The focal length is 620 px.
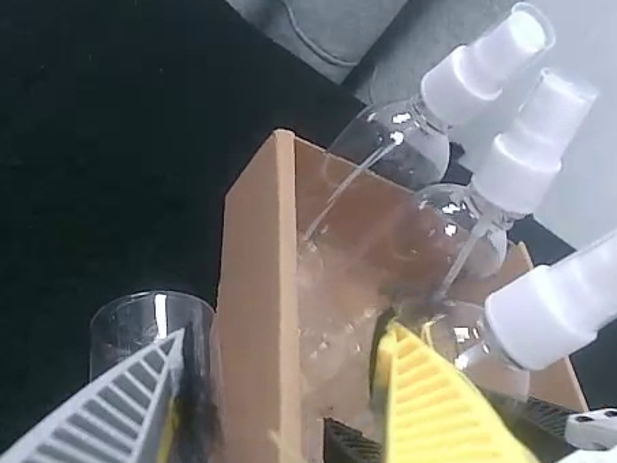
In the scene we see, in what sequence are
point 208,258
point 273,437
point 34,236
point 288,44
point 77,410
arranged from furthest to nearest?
point 288,44, point 208,258, point 34,236, point 273,437, point 77,410

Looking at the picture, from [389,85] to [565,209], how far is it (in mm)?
746

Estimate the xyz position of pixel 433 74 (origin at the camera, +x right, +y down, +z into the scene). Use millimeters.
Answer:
(45, -57, 229)

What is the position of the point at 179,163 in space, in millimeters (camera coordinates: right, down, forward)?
(-62, -33, 294)

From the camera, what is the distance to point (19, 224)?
0.731 feet

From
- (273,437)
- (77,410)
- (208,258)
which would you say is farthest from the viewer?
(208,258)

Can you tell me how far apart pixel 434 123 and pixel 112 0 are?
0.667ft

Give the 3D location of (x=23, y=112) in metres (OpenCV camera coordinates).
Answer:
(-0.120, -0.050, 0.253)

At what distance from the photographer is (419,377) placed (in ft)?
0.37

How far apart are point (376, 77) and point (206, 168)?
0.38 metres

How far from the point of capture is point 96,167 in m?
0.26

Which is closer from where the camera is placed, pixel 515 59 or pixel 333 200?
pixel 515 59

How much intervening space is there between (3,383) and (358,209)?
0.500 ft

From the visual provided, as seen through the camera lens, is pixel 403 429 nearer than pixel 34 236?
Yes

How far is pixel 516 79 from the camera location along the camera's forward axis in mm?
215

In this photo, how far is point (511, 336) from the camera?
0.17 metres

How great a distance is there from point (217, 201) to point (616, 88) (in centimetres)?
114.1

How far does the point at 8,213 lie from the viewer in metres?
0.22

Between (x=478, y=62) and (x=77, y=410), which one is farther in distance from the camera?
(x=478, y=62)

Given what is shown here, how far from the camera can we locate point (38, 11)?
294 mm

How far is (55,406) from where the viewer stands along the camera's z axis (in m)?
0.19

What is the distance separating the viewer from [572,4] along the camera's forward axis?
1373 mm

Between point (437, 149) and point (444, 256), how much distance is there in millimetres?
43
